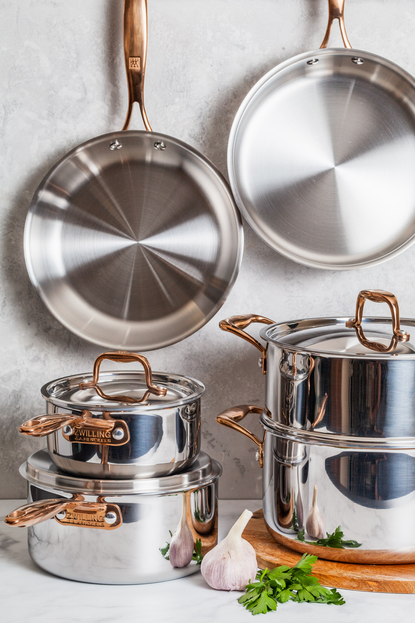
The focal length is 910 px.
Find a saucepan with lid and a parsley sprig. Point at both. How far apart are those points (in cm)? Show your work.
Saucepan with lid: at (117, 521), depth ≈ 91.9 cm
Parsley sprig: at (287, 587), depth ≈ 91.5 cm
Difference in the image plane ≈ 18.4 cm
Depth difference = 91.9 - 91.5 = 0.4 cm
Straight-line distance = √(difference in the image plane² + depth difference²) = √(18.4² + 0.4²) = 18.4 cm
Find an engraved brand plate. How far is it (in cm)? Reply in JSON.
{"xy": [91, 515], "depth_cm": 92.1}
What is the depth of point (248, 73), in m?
1.123
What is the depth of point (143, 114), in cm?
109.6
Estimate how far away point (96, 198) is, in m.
1.122
